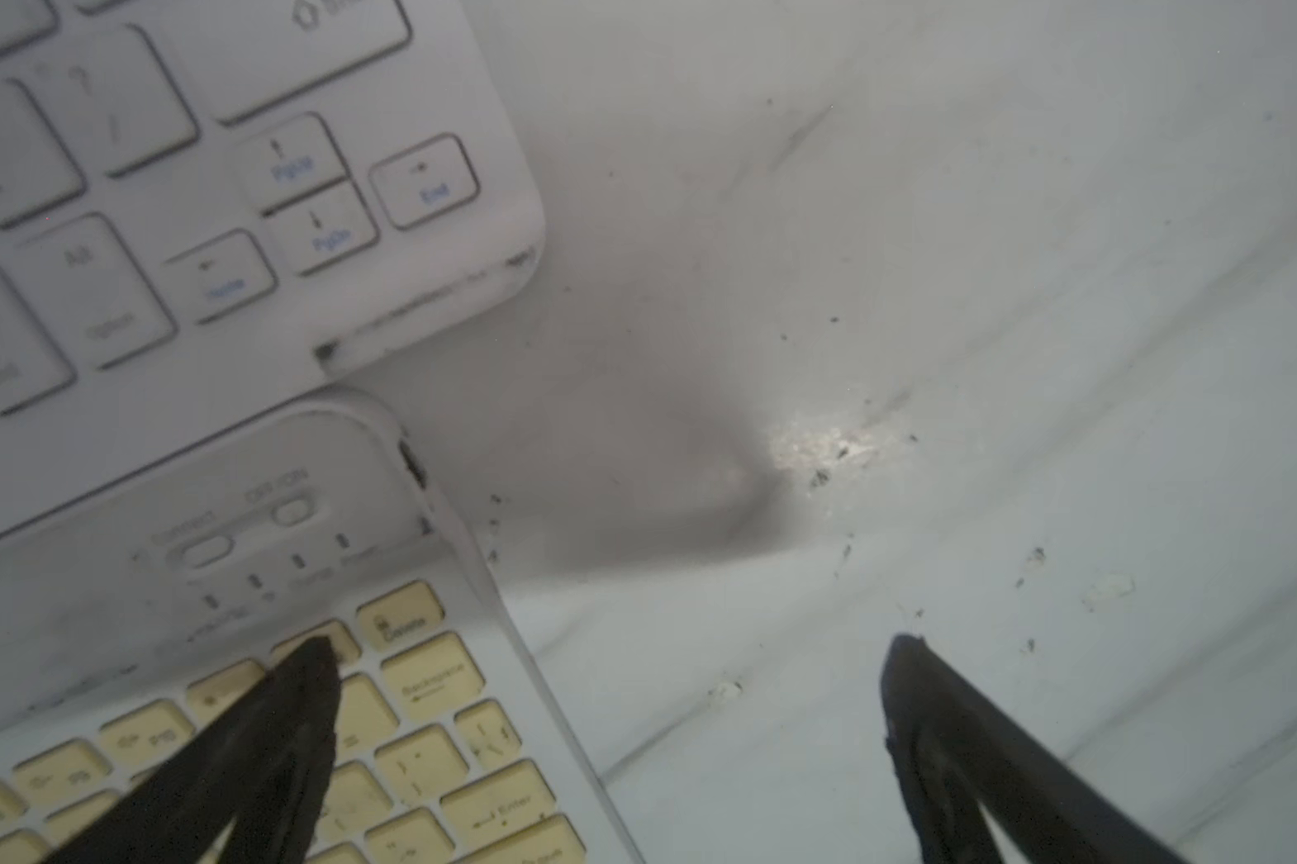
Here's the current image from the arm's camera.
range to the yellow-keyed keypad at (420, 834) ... 12.3 centimetres
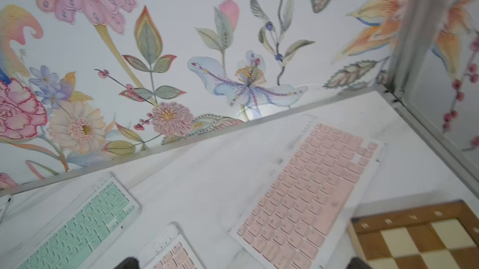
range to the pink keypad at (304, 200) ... 31.0 centimetres
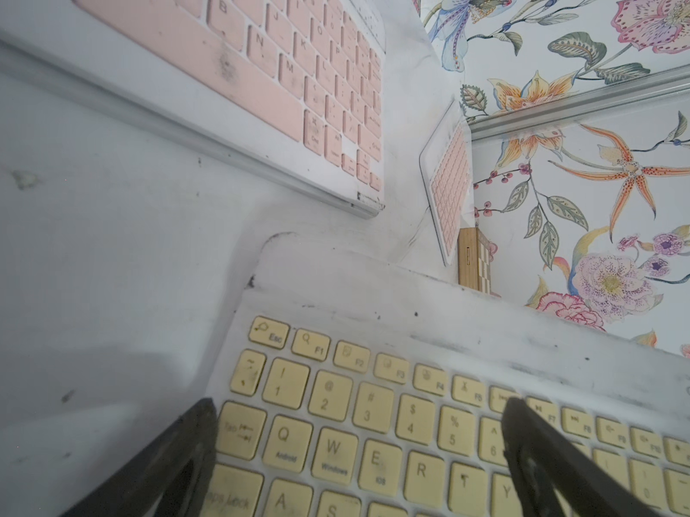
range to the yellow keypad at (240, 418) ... 9.2 centimetres
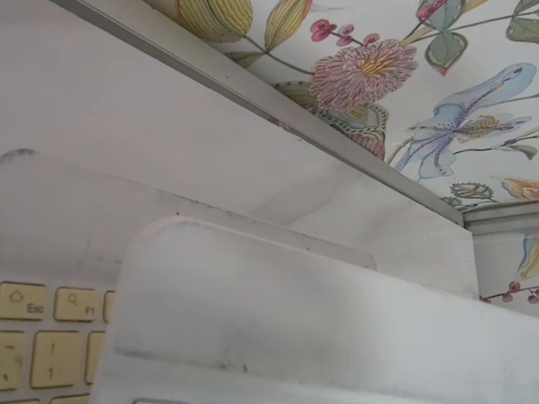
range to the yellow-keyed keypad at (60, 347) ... 12.0 centimetres
